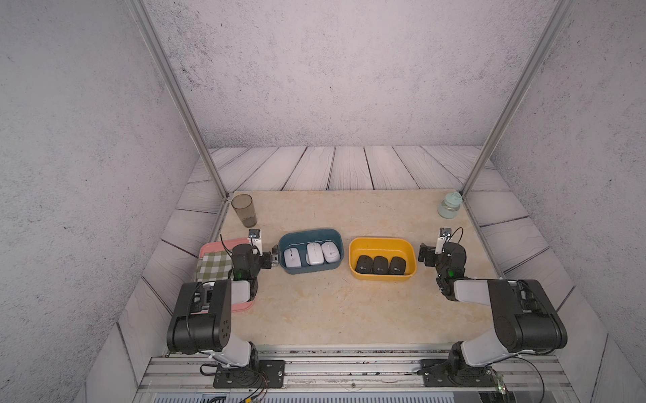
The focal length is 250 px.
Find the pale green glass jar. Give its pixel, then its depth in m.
(447, 209), 1.091 m
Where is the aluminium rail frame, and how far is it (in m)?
(357, 375), 0.755 m
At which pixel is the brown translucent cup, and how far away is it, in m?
(242, 203), 1.013 m
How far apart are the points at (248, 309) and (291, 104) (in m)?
0.754
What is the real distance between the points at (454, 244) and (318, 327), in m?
0.507
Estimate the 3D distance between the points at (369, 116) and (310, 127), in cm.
23.9
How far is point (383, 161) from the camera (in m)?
1.146
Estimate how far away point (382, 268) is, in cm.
94.7
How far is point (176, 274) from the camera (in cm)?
89.4
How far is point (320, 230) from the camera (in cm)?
108.1
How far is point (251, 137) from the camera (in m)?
1.055
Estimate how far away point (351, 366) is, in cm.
76.9
